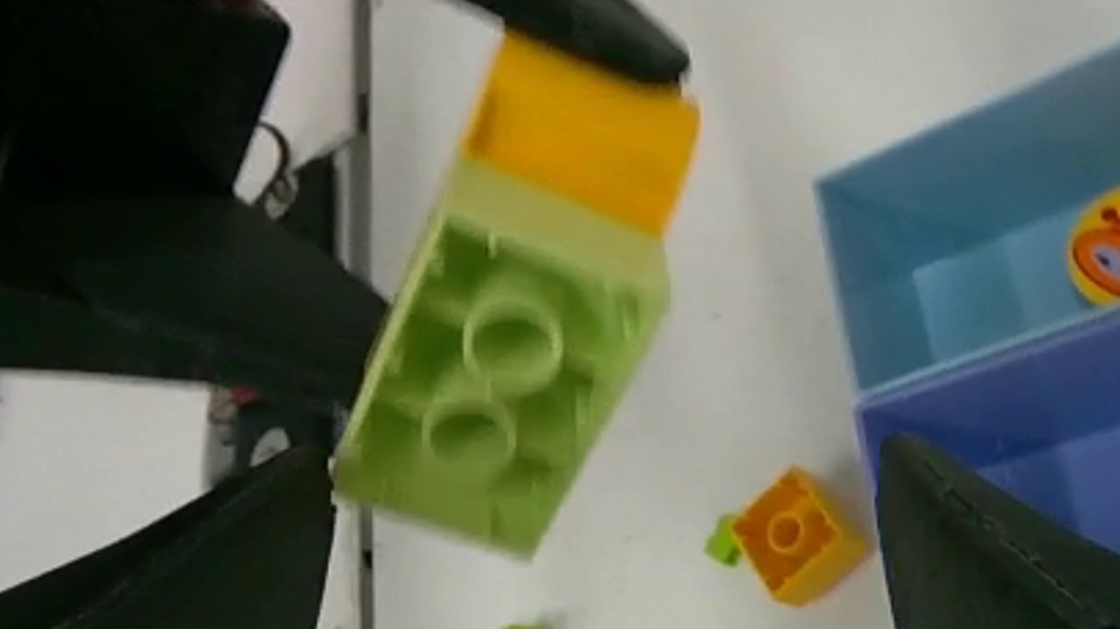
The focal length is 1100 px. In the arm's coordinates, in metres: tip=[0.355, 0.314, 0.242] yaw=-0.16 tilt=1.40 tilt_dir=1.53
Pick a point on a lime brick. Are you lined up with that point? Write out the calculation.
Lime brick: at (495, 376)
Going straight down, the gripper lands at: (604, 463)
Error right in the image ≈ -0.007 m
Error up in the image ≈ 0.009 m
Image right, in the arm's axes = (cos(yaw), sin(yaw)) = (cos(-0.16), sin(-0.16)) = (0.987, -0.159)
Image up, in the arm's axes = (-sin(yaw), cos(yaw)) = (0.159, 0.987)
Move = error right × image right + error up × image up = -0.007 × (0.987, -0.159) + 0.009 × (0.159, 0.987) = (-0.005, 0.010) m
Target = tip + move = (0.355, 0.314) + (-0.005, 0.010) = (0.350, 0.324) m
Length of the move = √((-0.005)² + 0.010²) = 0.011 m
Lined up (within 0.02 m)? 0.011 < 0.02, so yes
